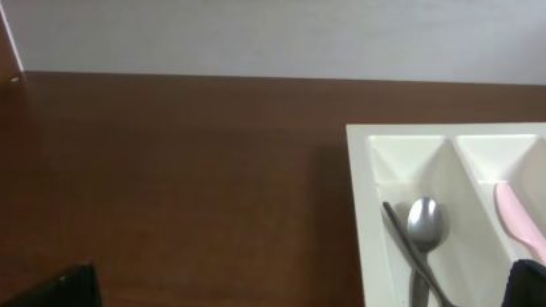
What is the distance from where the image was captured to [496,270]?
0.273 meters

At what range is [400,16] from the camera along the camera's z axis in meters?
0.552

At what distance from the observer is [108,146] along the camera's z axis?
1.627 ft

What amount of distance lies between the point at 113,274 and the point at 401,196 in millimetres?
246

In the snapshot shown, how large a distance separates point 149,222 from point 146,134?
16.2 cm

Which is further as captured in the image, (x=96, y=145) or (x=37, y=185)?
(x=96, y=145)

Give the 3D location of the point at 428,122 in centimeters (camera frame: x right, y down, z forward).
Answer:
(18.2, -3.6, 49.1)

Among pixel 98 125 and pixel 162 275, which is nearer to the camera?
pixel 162 275

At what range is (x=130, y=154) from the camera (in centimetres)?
47.8

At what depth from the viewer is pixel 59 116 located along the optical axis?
1.877 ft

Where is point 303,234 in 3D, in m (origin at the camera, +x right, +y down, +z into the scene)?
(0.025, 0.065, 0.352)

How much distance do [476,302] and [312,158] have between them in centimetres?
20.9

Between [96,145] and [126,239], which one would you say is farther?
[96,145]

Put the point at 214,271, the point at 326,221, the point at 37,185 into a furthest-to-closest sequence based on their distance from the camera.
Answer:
the point at 37,185, the point at 326,221, the point at 214,271

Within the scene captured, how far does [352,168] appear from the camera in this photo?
337 mm

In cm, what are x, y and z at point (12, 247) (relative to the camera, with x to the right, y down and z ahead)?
(-21.0, 7.6, 36.7)

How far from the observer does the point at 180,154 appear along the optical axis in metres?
0.471

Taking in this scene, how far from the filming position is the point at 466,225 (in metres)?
0.319

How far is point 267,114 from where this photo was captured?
53.6cm

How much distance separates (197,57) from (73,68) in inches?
8.25

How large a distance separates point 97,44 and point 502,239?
0.614 metres

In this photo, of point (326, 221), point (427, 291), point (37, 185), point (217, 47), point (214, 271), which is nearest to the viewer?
point (427, 291)

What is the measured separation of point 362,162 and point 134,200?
212 mm
